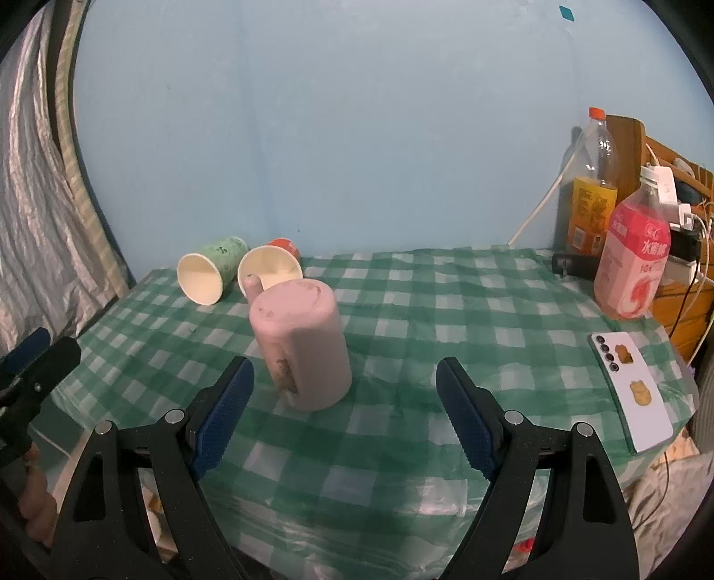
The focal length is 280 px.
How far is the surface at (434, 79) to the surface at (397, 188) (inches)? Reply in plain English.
I'd say 8 inches.
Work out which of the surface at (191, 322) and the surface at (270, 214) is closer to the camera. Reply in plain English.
the surface at (191, 322)
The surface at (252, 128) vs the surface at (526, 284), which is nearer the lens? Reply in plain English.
The surface at (526, 284) is in front.
